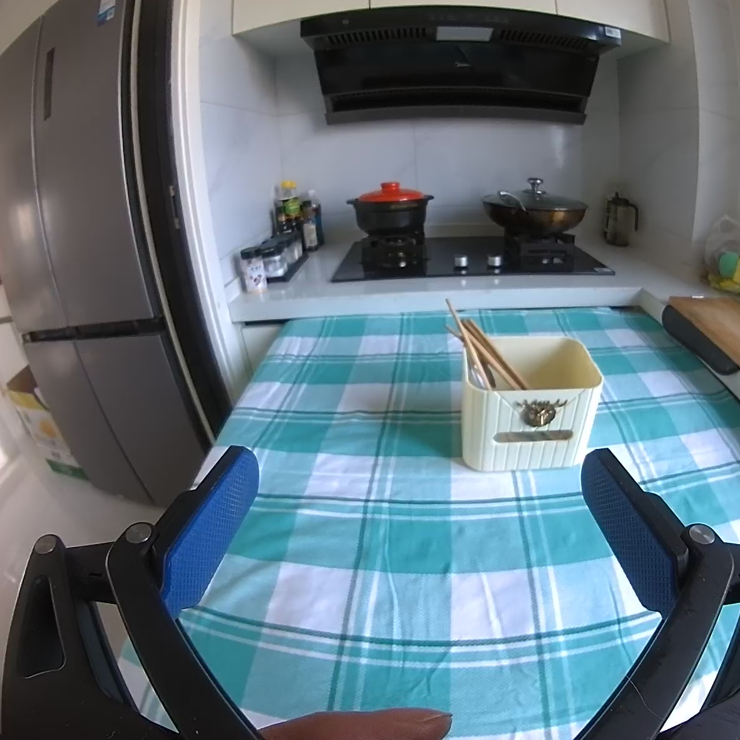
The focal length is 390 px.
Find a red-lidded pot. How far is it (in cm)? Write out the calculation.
Pixel: (390, 210)
Opposite edges: (354, 208), (426, 208)
Size in pixels = 426 - 354 = 72 px
True size ≈ 20.1 cm
Distance from the camera = focal length * true size / size in pixels = 390 * 20.1 / 72 = 108.9 cm
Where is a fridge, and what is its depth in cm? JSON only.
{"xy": [123, 433], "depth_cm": 99.8}
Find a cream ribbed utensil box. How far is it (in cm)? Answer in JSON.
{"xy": [540, 427], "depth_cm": 42.0}
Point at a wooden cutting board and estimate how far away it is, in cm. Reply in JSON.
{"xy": [707, 317], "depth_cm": 63.8}
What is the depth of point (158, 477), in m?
1.083
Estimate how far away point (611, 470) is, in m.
0.095
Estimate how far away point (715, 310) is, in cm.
66.9
